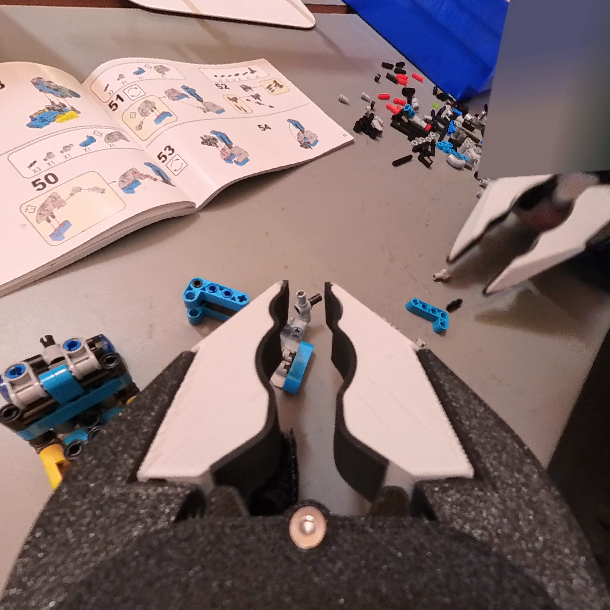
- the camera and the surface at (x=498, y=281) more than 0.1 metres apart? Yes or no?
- yes
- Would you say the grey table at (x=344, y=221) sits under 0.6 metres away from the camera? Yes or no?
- yes
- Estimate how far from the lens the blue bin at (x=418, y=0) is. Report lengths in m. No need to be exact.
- ~0.41 metres
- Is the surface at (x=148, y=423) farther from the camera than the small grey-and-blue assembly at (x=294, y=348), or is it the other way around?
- the small grey-and-blue assembly at (x=294, y=348)
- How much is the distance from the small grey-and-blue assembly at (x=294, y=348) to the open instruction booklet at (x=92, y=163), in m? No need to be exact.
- ~0.16 metres
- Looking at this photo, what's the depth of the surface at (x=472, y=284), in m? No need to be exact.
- ~0.27 metres
